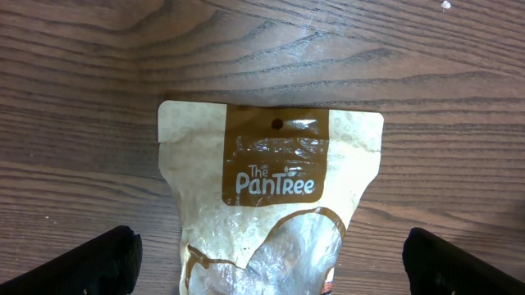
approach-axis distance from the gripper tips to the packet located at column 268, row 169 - 7.9 centimetres.
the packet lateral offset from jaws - Right: 0.4 centimetres.
